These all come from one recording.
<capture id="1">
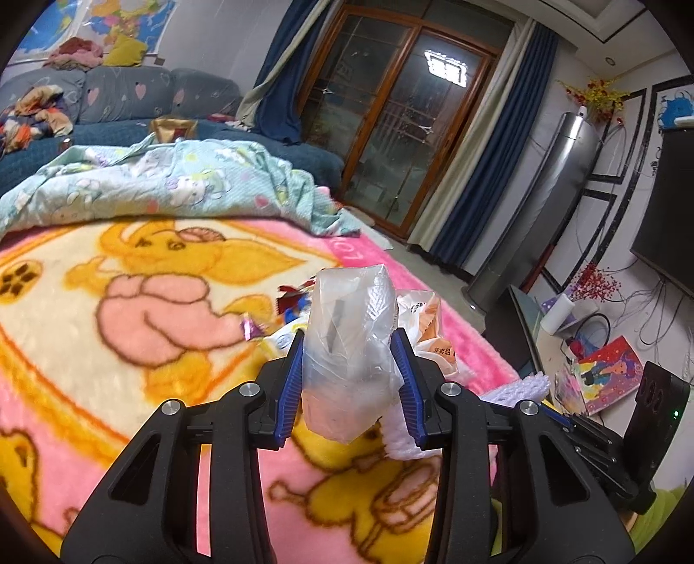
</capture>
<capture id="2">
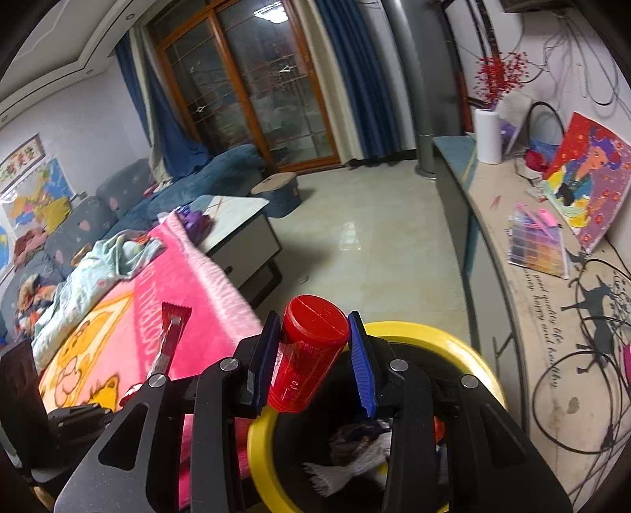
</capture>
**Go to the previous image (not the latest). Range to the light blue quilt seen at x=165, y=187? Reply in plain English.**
The camera sees the light blue quilt seen at x=165, y=187 at a depth of 0.349 m.

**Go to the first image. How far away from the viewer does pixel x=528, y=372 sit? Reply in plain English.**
The camera is separated from pixel x=528, y=372 by 0.789 m.

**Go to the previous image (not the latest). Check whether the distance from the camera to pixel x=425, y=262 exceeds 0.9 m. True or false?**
true

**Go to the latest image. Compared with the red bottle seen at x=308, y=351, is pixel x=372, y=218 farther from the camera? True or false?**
true

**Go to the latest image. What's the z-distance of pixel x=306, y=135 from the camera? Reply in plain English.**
Seen from the camera, pixel x=306, y=135 lies at a depth of 2.215 m.

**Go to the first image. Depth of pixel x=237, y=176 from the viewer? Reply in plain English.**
The z-distance from the camera to pixel x=237, y=176 is 0.455 m.

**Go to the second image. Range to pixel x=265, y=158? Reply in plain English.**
The depth of pixel x=265, y=158 is 2.379 m.

